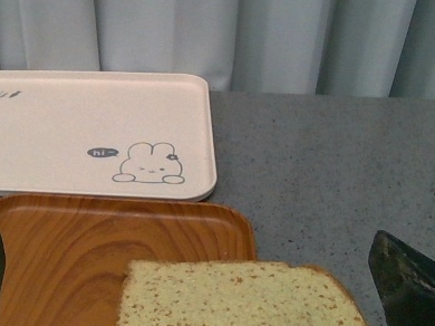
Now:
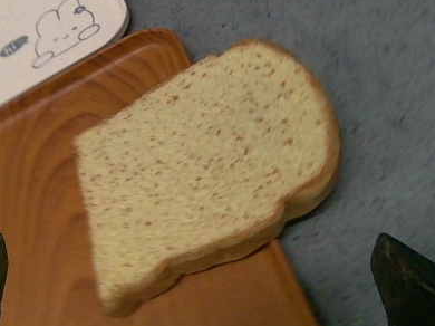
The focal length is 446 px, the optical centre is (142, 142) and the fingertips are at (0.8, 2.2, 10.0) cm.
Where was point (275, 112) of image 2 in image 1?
out of view
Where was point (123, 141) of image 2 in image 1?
[177, 289]
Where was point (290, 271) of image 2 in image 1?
out of view
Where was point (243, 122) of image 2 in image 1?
out of view
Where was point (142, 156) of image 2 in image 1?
[190, 313]
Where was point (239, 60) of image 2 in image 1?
[307, 281]
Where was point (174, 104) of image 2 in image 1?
[236, 284]
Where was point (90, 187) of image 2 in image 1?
[130, 312]
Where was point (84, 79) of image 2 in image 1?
[153, 215]
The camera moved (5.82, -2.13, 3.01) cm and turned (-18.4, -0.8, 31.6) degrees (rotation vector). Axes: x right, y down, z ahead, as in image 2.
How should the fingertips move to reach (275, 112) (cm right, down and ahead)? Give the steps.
Same point in image 1: out of view, so can't triangulate
Estimated depth: about 21.8 cm
Right of the camera = (x - centre x) * depth / focal length = (275 - 142) * 21.8 / 446 = 6.5 cm
Down from the camera = (y - centre y) * depth / focal length = (112 - 142) * 21.8 / 446 = -1.5 cm
Offset = (right, down, depth) - fingertips = (6.5, -1.5, 21.8) - (0.8, 2.2, 10.0) = (5.7, -3.7, 11.8) cm
Between the fingers? no
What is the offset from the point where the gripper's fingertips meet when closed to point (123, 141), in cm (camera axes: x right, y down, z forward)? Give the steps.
Same point in image 1: (177, 289)
Lens distortion: small
With the camera's turn undone = (177, 289) rotated by (18.4, 0.8, -31.6) degrees = (213, 108)
Disparity in x = 213 - 123 = 90 px
Pixels from centre = 213 - 142 = 71 px
Depth = (focal length * move right - pixels from centre * move ahead) / disparity = (446 * 5.82 - 71 * 3.01) / 90 = (2595.72 - 213.71) / 90 = 2382.01 / 90 = 26.5 cm
Right of the camera = (x - centre x) * depth / focal length = (123 - 142) * 26.5 / 446 = -1.1 cm
Down from the camera = (y - centre y) * depth / focal length = (141 - 142) * 26.5 / 446 = -0.1 cm
Offset = (right, down, depth) - fingertips = (-1.1, -0.1, 26.5) - (0.8, 2.2, 10.0) = (-1.9, -2.3, 16.5) cm
Between the fingers? no
